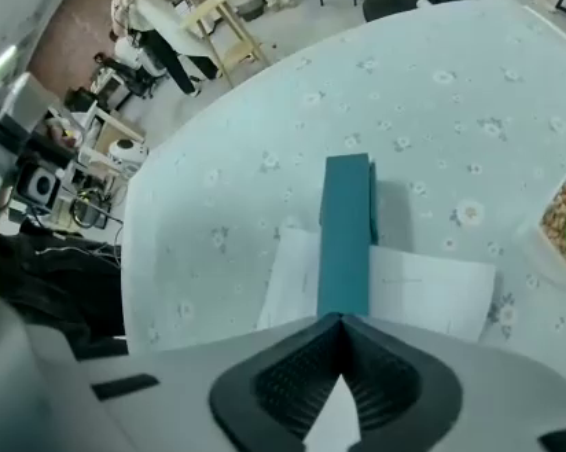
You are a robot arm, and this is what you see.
Which one is more distant from the lens: the point at (x=274, y=146) or the teal stapler near (x=346, y=228)?
Answer: the point at (x=274, y=146)
What's the camera's distance to the point at (x=307, y=41)?
Answer: 60.8 in
The point at (x=448, y=46) vs the point at (x=489, y=65): is the first one nearer the camera? Reply YES or NO.
Answer: NO
